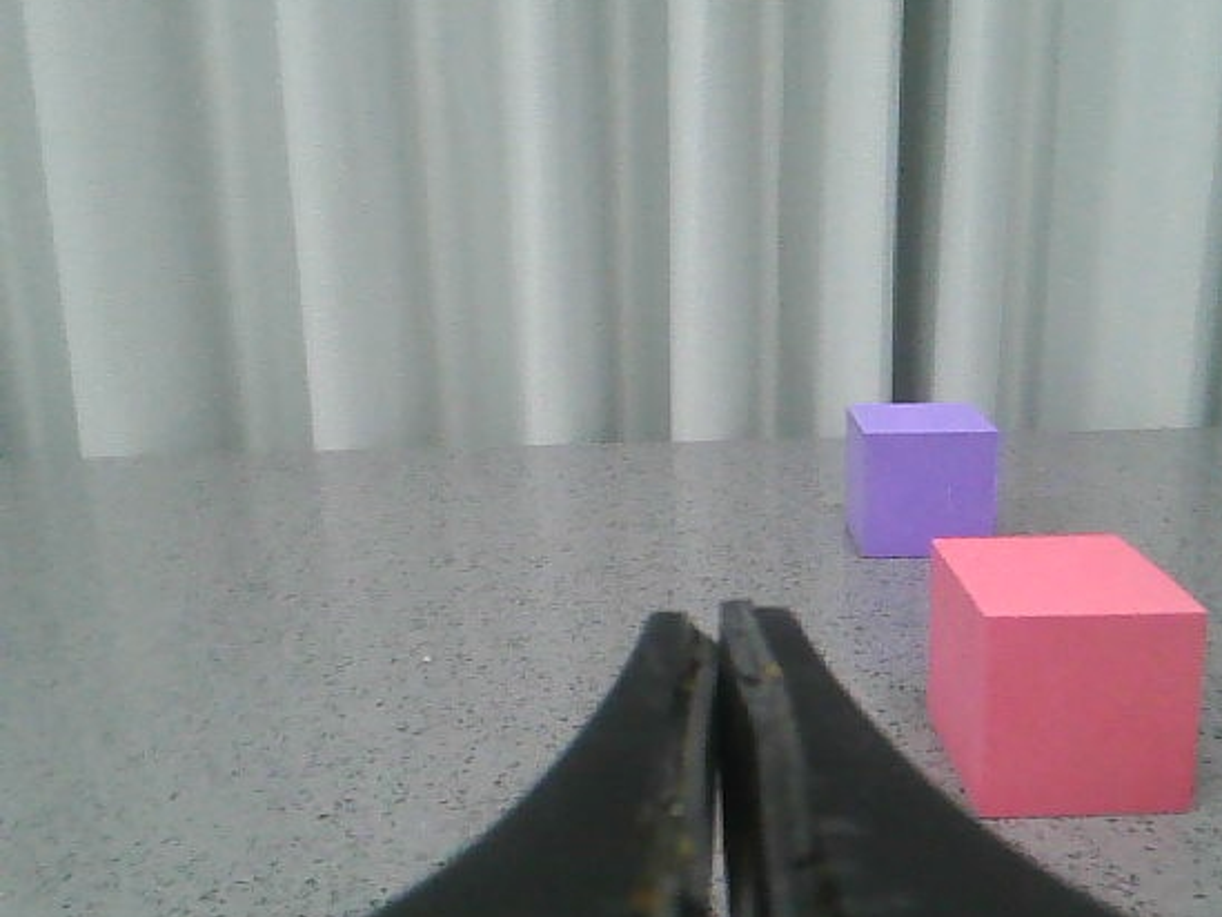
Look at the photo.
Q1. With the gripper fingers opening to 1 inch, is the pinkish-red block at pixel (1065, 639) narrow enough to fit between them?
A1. No.

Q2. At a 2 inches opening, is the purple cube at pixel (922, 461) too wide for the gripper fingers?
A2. Yes.

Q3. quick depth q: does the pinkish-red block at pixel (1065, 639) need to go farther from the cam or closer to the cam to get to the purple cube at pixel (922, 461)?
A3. Farther.

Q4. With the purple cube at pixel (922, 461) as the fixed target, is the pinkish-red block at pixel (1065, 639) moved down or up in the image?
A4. Up.

